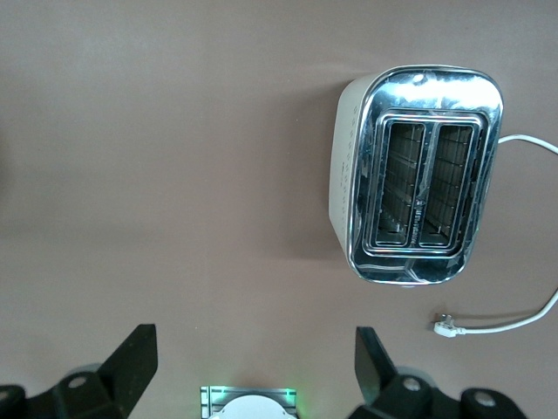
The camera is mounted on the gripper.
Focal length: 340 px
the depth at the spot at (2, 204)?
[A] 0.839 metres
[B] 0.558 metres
B
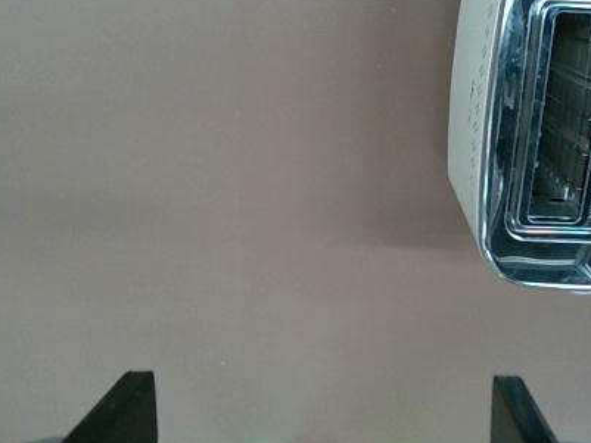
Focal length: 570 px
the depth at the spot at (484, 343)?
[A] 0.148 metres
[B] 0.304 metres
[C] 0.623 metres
C
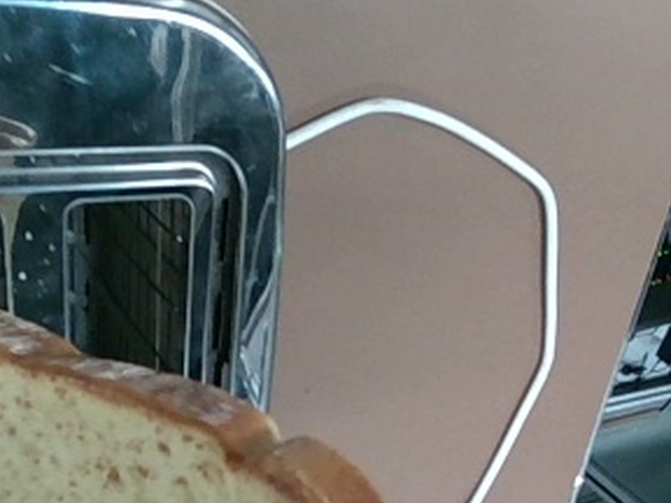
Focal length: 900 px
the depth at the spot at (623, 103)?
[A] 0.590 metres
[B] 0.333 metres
A
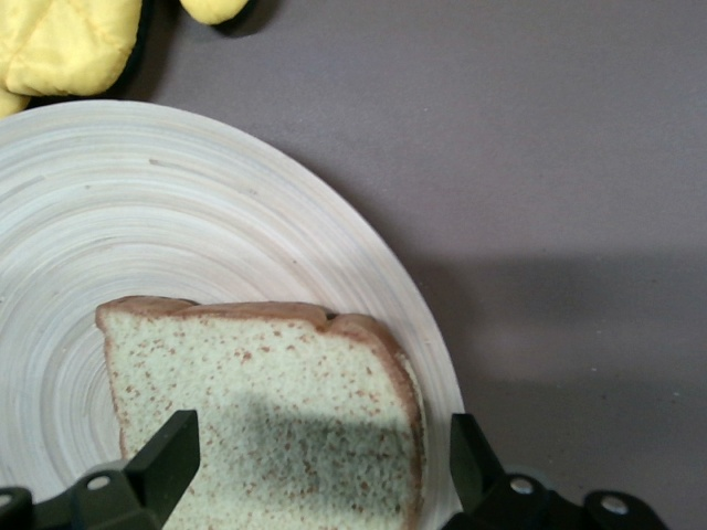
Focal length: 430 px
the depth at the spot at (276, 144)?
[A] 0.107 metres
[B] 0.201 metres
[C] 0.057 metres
B
